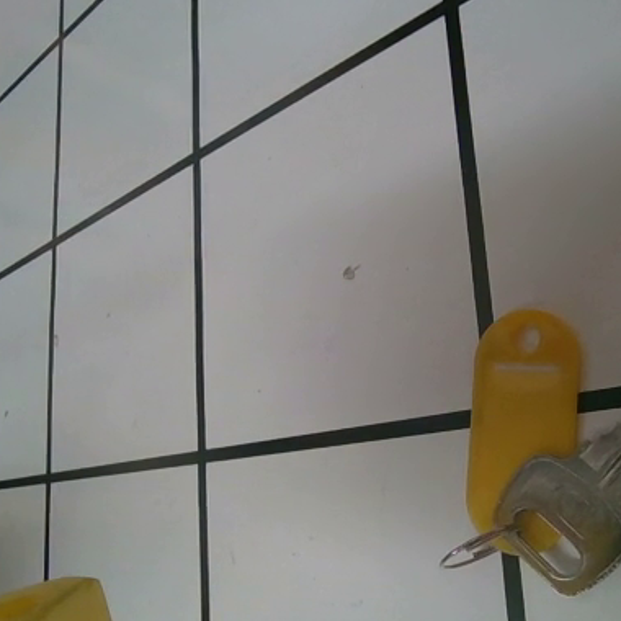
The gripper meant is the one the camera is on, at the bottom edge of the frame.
Question: How far does the arm still need to advance before the fingertips are even with the yellow tag @ (528, 355)?
[A] 5.0 cm
[B] 2.3 cm
Answer: A

Question: The yellow tag @ (528, 355): how far above or below the gripper axis, as the wrist camera sees it?
Answer: 1.7 cm up

Question: how far ahead of the gripper tips is the key @ (576, 494) along its axis
Answer: 3.0 cm

